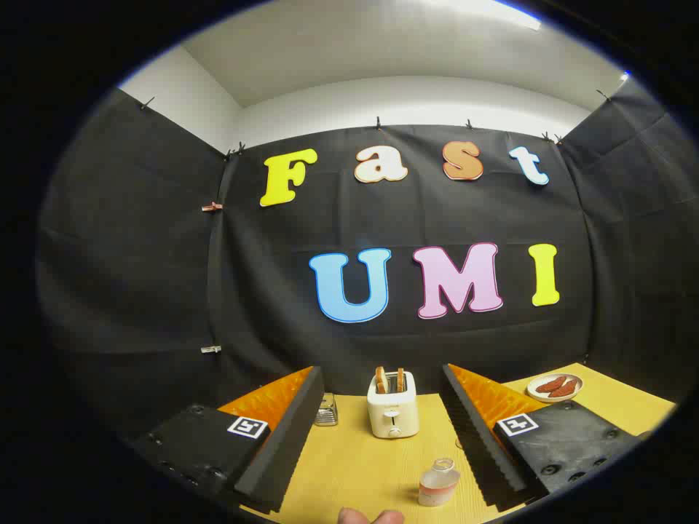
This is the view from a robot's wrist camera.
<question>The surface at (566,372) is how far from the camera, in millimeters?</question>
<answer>In camera coordinates, the surface at (566,372) has a depth of 546 millimeters.</answer>
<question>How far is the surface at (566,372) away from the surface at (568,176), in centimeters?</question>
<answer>Taking depth into account, the surface at (566,372) and the surface at (568,176) are 123.1 centimeters apart.</answer>
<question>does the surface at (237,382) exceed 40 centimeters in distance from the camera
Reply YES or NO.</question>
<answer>YES.</answer>
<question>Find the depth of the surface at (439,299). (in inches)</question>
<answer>From the lens, the surface at (439,299) is about 32.8 inches away.</answer>
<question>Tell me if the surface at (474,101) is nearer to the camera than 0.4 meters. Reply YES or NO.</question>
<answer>NO.</answer>
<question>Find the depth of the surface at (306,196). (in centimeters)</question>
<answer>The surface at (306,196) lies at roughly 99.1 centimeters from the camera.</answer>
